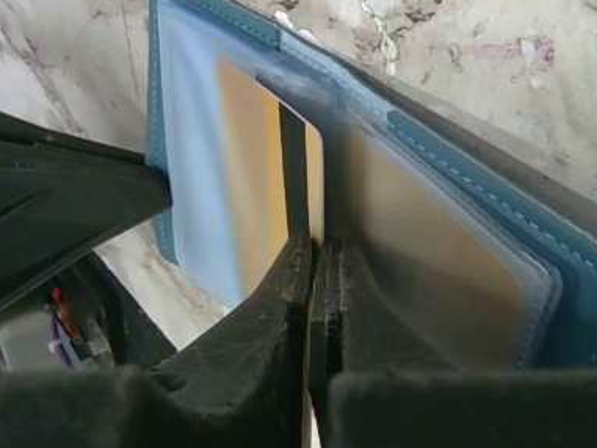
<question>Is point (99,121) at a shallower depth than point (522,191)?</question>
<answer>nope</answer>
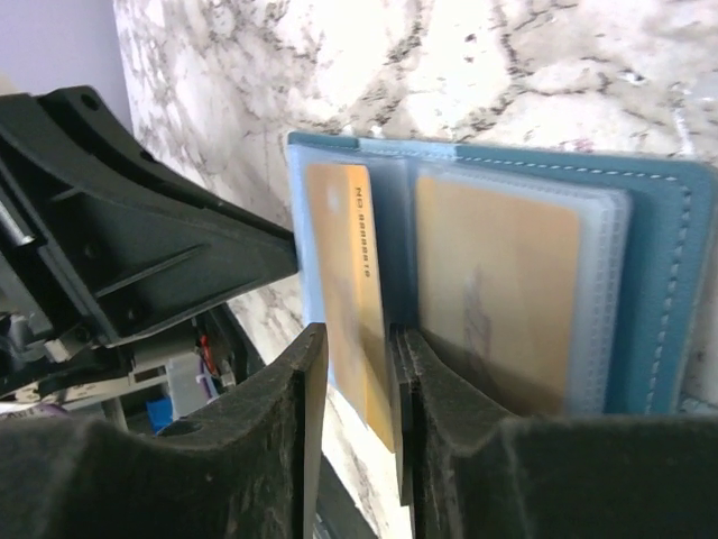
<question>Is point (16,99) at a shallower depth than point (557,98)?</question>
<answer>nope</answer>
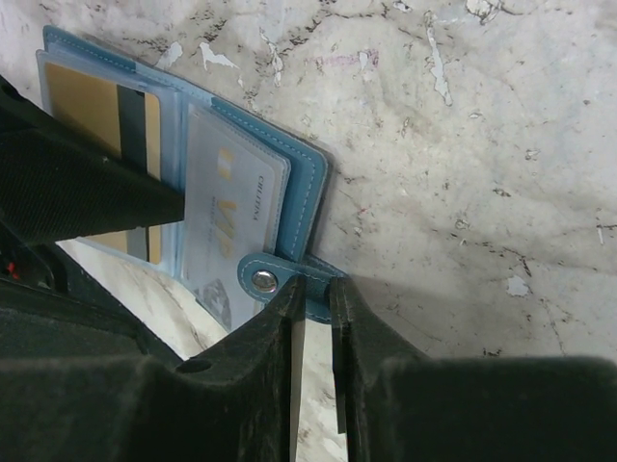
<question>Is point (341,109) at a shallower depth than point (260,262)?</question>
<answer>yep</answer>
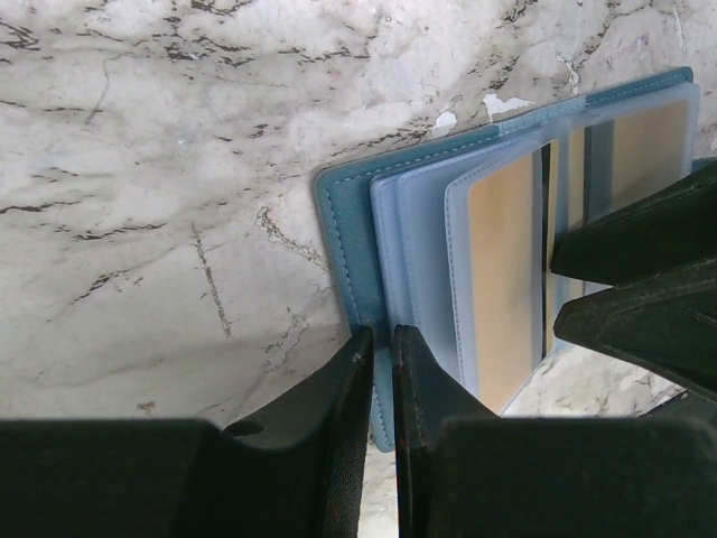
<question>Is point (417,420) at a shallower depth than point (310,274)?</question>
<answer>yep</answer>
